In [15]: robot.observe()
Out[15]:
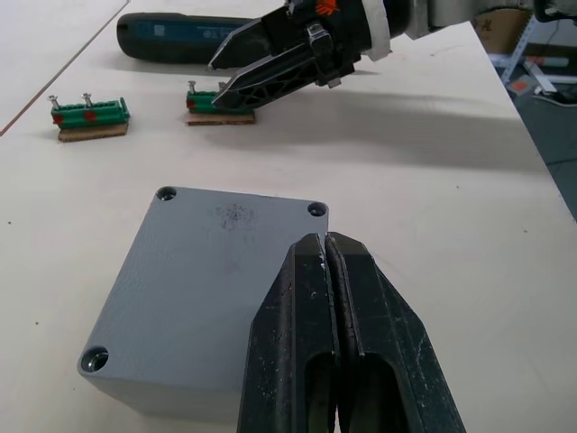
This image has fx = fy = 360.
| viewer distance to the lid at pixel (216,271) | 117 millimeters. |
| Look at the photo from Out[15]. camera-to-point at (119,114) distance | 241 millimeters. |
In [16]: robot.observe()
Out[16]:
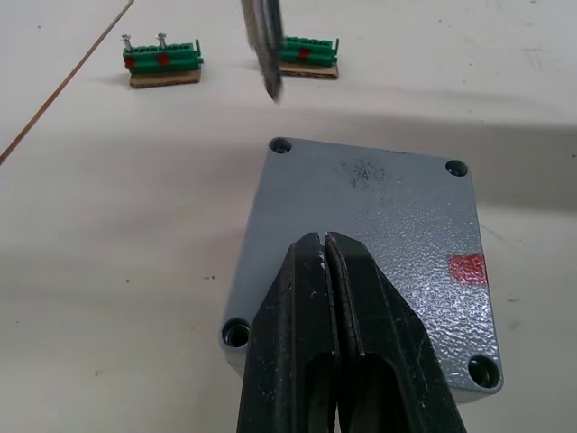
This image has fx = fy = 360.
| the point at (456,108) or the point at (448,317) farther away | The point at (456,108). |
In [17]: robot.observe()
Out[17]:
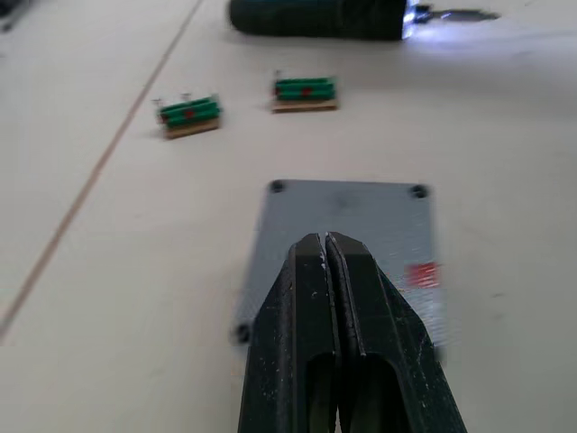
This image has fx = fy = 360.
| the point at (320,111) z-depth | 264 millimeters. |
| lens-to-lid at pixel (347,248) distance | 79 millimeters. |
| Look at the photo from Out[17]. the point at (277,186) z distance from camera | 153 millimeters. |
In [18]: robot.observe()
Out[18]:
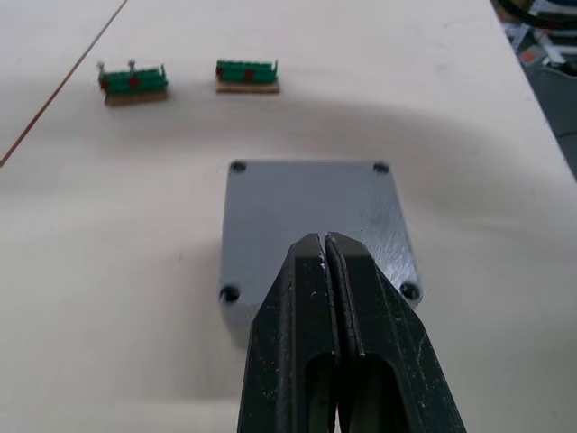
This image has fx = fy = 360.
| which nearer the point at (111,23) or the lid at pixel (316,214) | The lid at pixel (316,214). |
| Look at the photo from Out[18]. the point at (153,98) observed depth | 265 millimeters. |
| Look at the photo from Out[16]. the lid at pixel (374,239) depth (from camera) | 104 millimeters. |
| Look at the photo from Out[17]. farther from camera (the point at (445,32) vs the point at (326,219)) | The point at (445,32). |
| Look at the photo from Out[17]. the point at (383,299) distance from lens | 66 millimeters. |
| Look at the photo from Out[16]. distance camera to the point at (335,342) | 62 millimeters. |
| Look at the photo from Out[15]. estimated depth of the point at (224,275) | 117 millimeters. |
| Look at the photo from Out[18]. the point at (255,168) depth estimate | 157 millimeters. |
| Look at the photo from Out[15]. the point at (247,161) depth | 232 millimeters. |
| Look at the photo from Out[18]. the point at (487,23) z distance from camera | 373 millimeters. |
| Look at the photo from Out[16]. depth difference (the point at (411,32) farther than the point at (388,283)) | 189 millimeters. |
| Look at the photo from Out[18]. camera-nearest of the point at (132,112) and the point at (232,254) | The point at (232,254). |
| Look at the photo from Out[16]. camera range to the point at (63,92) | 215 millimeters. |
